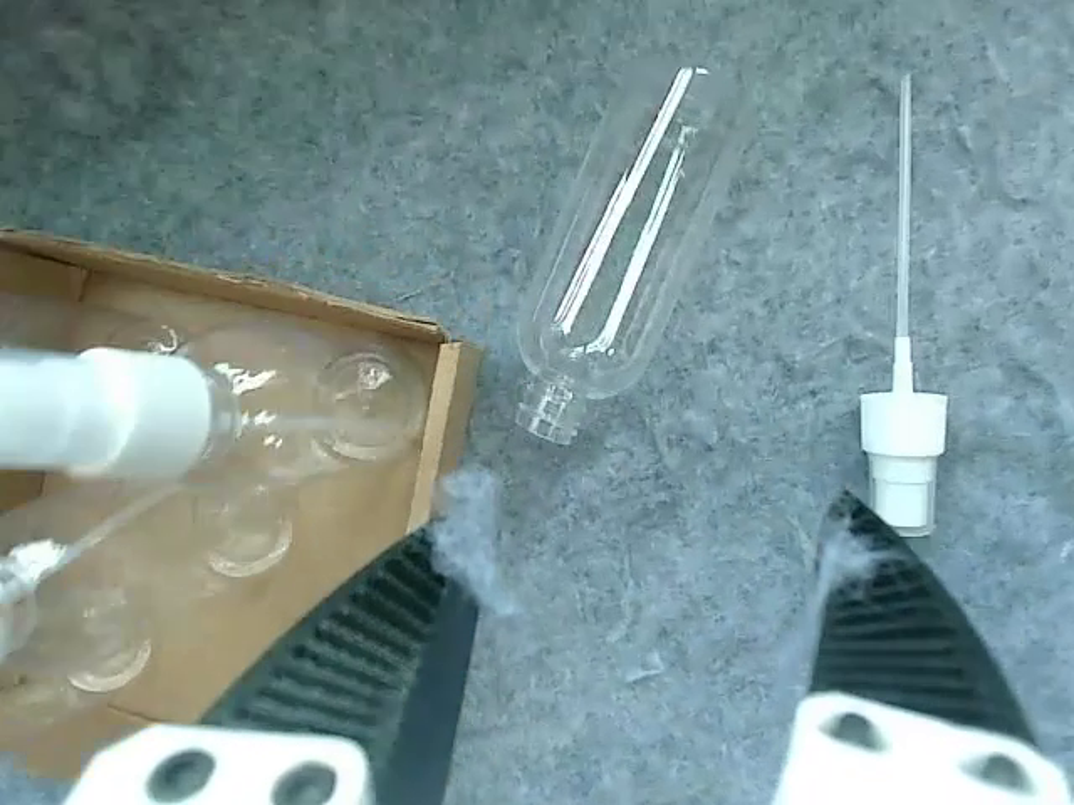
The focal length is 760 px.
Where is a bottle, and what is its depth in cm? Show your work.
Pixel: (665, 150)
Opposite edges: (540, 437), (702, 69)
Size in the image = √((702 - 540)² + (437 - 69)²) = 402 px
Actual size ≈ 12.6 cm
Depth = focal length × actual size / size in the image = 760 × 12.6 / 402 = 23.8 cm
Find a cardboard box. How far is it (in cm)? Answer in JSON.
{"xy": [356, 512], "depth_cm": 25.3}
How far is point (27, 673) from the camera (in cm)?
26.1
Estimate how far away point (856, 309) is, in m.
0.231
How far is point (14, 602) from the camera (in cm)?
25.3
